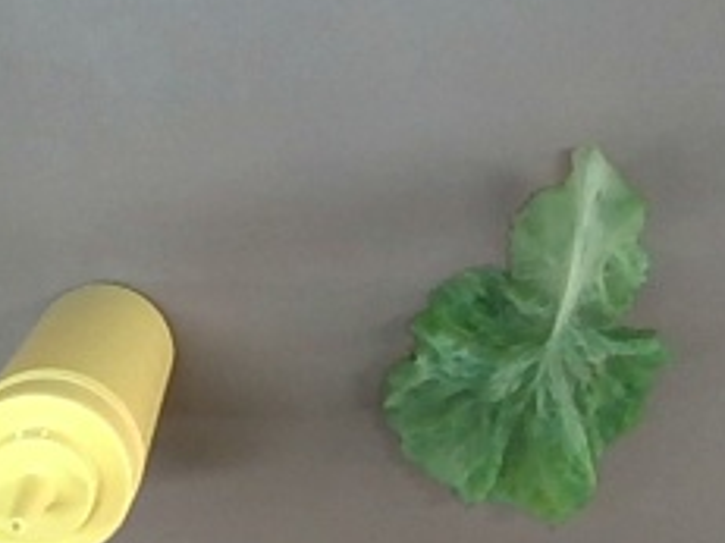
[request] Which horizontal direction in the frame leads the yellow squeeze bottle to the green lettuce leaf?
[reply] right
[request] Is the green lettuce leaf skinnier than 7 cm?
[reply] no
